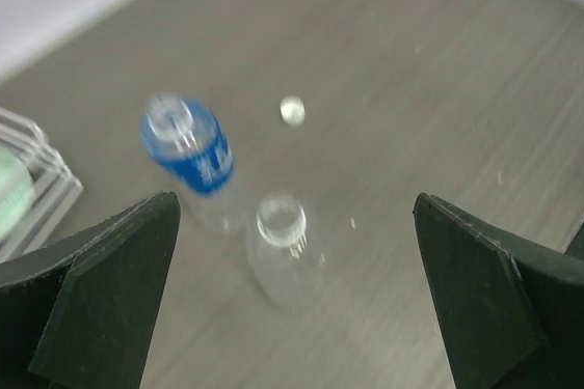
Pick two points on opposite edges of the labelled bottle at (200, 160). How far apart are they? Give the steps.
Actual size: about 5.1 cm
Opposite edges: (177, 178), (227, 141)
Apparent size = sqrt((227 - 177)^2 + (178 - 141)^2) = 62 px
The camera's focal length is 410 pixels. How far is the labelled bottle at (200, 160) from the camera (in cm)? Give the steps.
Distance = focal length * actual size / apparent size = 410 * 5.1 / 62 = 33.7 cm
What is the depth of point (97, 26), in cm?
62.4
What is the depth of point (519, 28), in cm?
59.8
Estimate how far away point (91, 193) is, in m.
0.49
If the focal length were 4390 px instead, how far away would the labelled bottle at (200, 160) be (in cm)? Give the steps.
Distance = focal length * actual size / apparent size = 4390 * 5.1 / 62 = 361.1 cm
